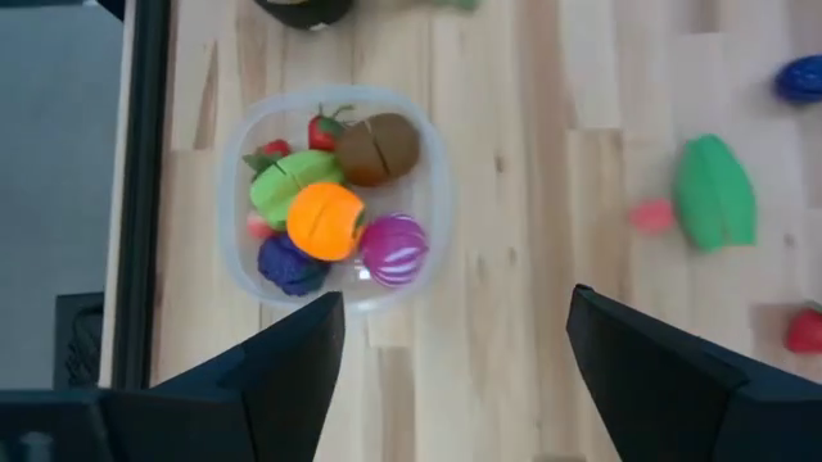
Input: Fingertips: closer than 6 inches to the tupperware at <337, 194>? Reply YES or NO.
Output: NO
